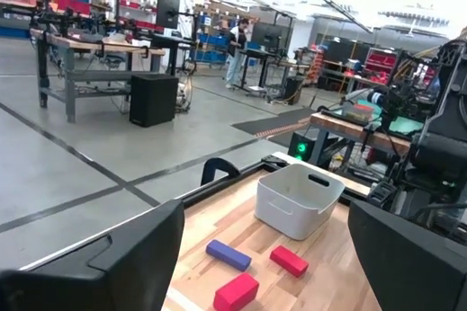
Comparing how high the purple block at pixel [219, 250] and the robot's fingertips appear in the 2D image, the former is lower.
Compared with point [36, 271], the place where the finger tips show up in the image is higher.
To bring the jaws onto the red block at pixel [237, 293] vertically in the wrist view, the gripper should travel 24.4 centimetres down.
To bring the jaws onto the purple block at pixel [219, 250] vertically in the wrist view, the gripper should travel 24.5 centimetres down.
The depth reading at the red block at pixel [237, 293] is 39.4 centimetres.
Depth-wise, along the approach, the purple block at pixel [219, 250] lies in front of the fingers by 31.1 centimetres.
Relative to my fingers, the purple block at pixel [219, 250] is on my left.
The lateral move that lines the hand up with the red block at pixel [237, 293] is 2.3 centimetres left.
